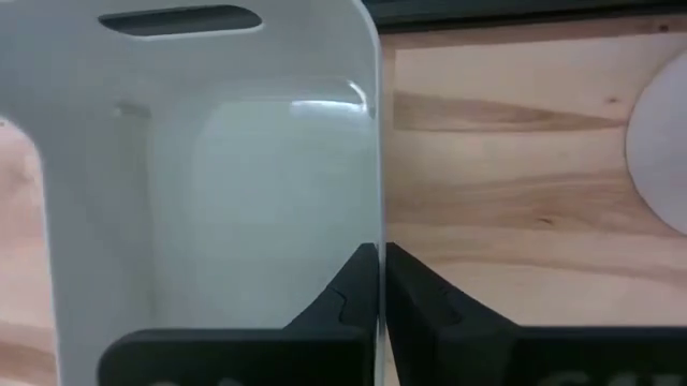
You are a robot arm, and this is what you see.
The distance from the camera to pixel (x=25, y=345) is 0.252m.
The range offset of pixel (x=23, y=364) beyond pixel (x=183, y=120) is 0.066m.
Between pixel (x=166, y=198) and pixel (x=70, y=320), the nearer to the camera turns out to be pixel (x=70, y=320).
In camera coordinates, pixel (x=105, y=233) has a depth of 0.169m.
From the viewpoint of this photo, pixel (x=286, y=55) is 0.160m away.
